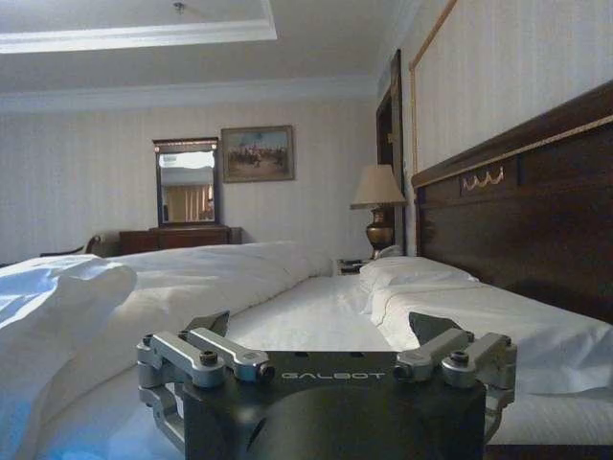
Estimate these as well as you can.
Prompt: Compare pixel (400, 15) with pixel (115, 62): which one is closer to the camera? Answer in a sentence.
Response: Of pixel (400, 15) and pixel (115, 62), the lower depth value goes to pixel (400, 15).

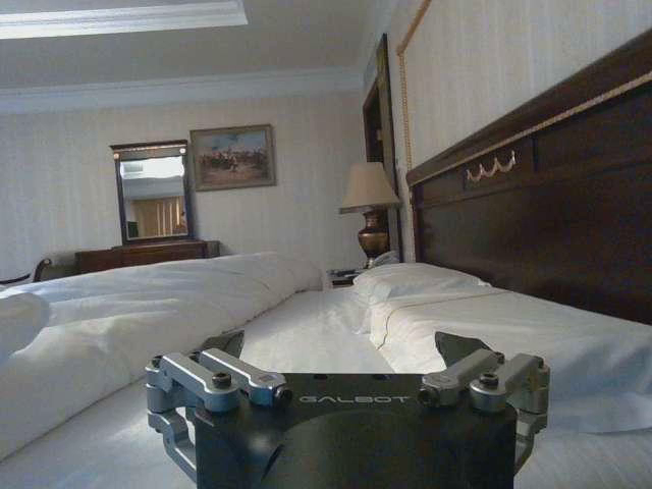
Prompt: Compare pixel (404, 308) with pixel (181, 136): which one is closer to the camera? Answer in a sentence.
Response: Of pixel (404, 308) and pixel (181, 136), the lower depth value goes to pixel (404, 308).

